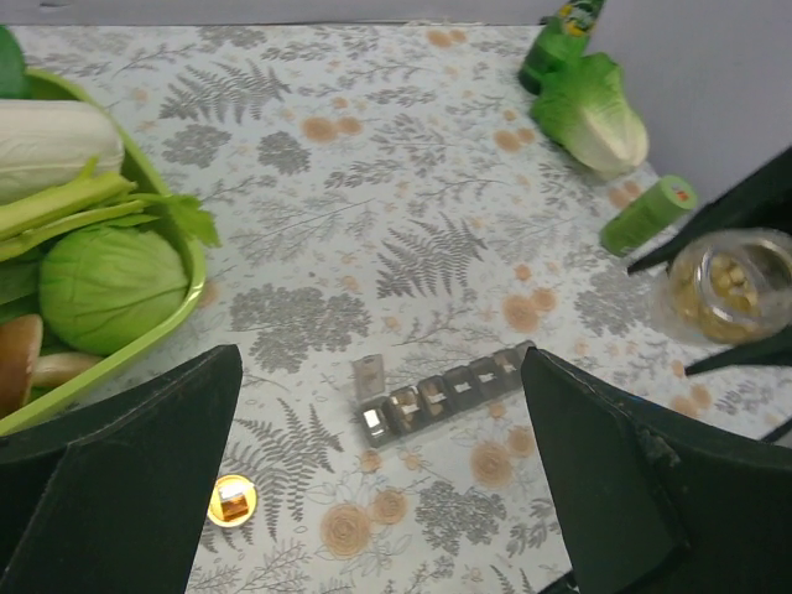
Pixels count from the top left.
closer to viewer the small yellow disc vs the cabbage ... the small yellow disc
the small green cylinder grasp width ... 0.05 m
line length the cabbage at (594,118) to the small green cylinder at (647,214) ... 0.15 m
